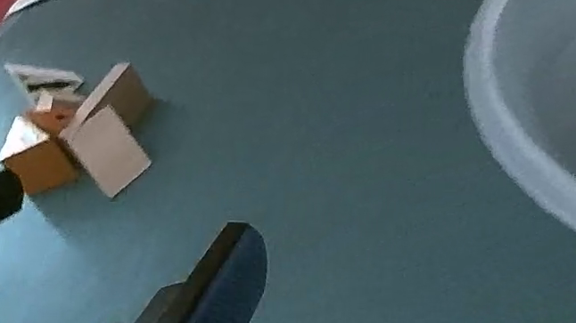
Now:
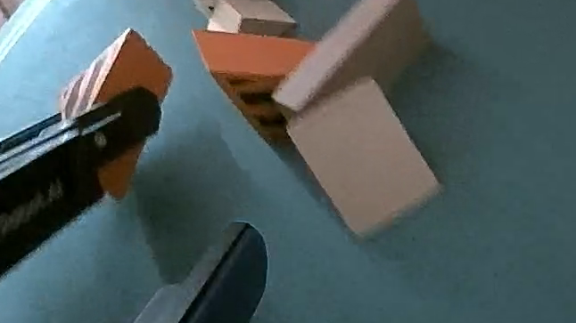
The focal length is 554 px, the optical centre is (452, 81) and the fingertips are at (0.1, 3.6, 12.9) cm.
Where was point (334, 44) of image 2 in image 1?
[91, 99]
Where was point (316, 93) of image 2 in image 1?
[81, 124]
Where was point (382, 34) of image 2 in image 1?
[115, 91]
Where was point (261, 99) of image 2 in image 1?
[56, 137]
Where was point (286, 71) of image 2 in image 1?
[69, 121]
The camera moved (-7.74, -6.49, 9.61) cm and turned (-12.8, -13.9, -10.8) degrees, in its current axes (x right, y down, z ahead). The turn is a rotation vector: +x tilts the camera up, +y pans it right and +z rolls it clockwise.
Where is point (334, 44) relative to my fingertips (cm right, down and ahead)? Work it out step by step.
In image 1: (91, 99)
Lens distortion: large, but it mostly cancels out here
With the camera's turn undone = (91, 99) rotated by (12.8, 13.9, 10.8) degrees = (265, -72)
Disparity in y = -72 - 44 = -116 px
Pixels from centre = -72 - 81 = -153 px
Depth = (focal length * move down - pixels from centre * move ahead) / disparity = (554 * (-6.49) - (-153) * 9.61) / (-116) = (-3595.46 - (-1470.33)) / (-116) = -2125.13 / (-116) = 18.3 cm
Right of the camera = (x - centre x) * depth / focal length = (334 - 452) * 18.3 / 554 = -3.9 cm
Down from the camera = (y - centre y) * depth / focal length = (44 - 81) * 18.3 / 554 = -1.2 cm
From the fingertips = (right, down, depth) - fingertips = (-3.9, -1.2, 18.3) - (0.1, 3.6, 12.9) = (-4.0, -4.8, 5.4) cm
Between the fingers? no
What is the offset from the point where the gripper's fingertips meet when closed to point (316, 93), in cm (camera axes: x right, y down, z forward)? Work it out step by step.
In image 1: (81, 124)
Lens distortion: large, but it mostly cancels out here
With the camera's turn undone = (81, 124) rotated by (12.8, 13.9, 10.8) degrees = (256, -50)
Disparity in y = -50 - 93 = -143 px
Pixels from centre = -50 - 81 = -131 px
Depth = (focal length * move down - pixels from centre * move ahead) / disparity = (554 * (-6.49) - (-131) * 9.61) / (-143) = (-3595.46 - (-1258.91)) / (-143) = -2336.55 / (-143) = 16.3 cm
Right of the camera = (x - centre x) * depth / focal length = (316 - 452) * 16.3 / 554 = -4.0 cm
Down from the camera = (y - centre y) * depth / focal length = (93 - 81) * 16.3 / 554 = 0.4 cm
From the fingertips = (right, down, depth) - fingertips = (-4.0, 0.4, 16.3) - (0.1, 3.6, 12.9) = (-4.1, -3.2, 3.4) cm
Between the fingers? no
